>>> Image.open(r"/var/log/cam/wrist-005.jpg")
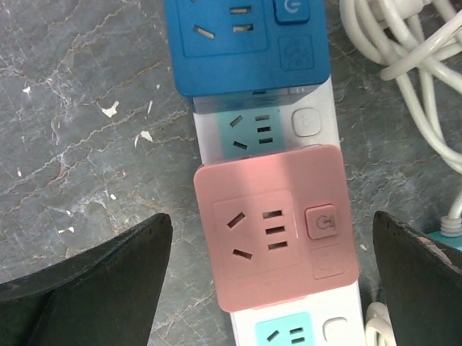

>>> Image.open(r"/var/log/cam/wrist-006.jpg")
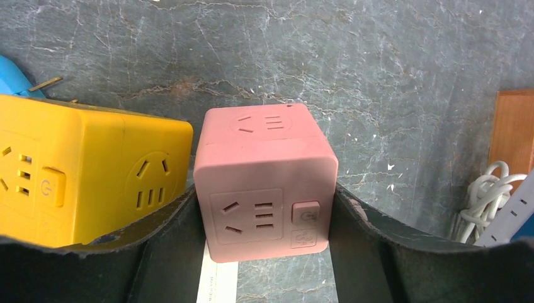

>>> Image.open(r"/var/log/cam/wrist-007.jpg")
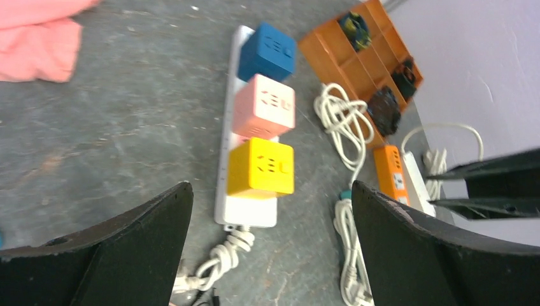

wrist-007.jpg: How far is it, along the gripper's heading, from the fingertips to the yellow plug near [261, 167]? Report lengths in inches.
That'd be 4.0 inches.
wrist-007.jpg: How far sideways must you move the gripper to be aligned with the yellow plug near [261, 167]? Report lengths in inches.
About 0.5 inches left.
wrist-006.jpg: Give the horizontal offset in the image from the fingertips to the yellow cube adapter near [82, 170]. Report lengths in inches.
About 2.5 inches left.
